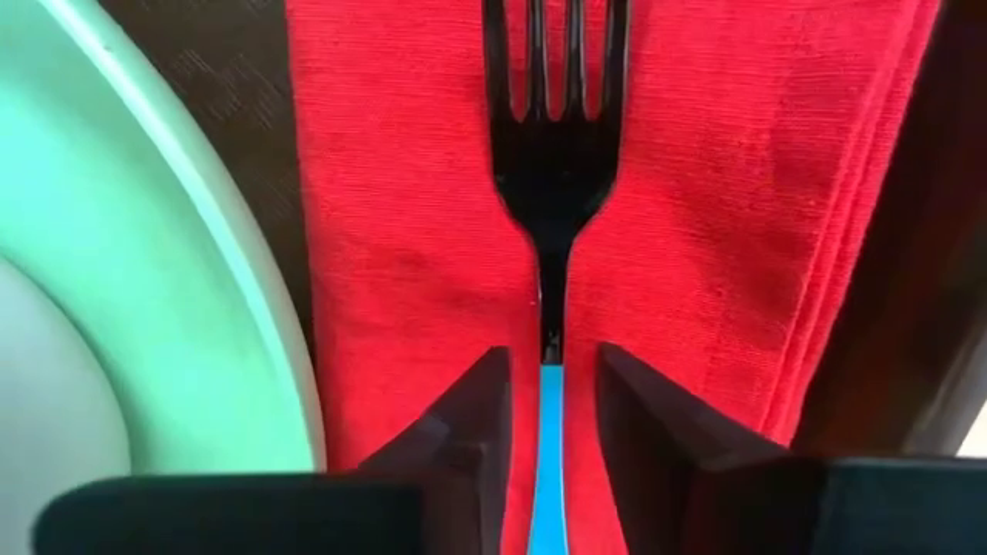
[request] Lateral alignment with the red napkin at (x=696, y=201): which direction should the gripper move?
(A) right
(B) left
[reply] (A) right
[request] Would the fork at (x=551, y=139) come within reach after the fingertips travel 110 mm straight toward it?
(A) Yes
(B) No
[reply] (A) Yes
